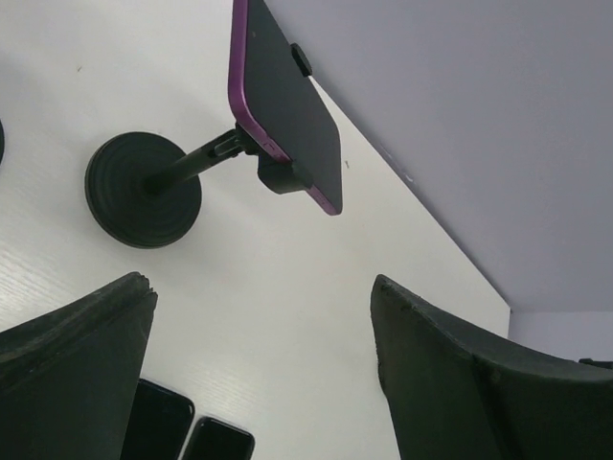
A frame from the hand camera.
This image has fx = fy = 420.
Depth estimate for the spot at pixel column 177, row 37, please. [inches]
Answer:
About 17.8 inches.
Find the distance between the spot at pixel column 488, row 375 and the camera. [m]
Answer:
0.067 meters from the camera.
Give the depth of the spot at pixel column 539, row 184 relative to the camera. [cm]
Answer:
I'd say 66.5 centimeters.
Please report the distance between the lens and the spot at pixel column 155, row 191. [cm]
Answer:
Looks like 37.4 centimeters.
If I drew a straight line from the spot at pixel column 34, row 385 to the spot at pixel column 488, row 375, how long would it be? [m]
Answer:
I get 0.080 meters.
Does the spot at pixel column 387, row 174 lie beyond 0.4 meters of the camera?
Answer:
Yes
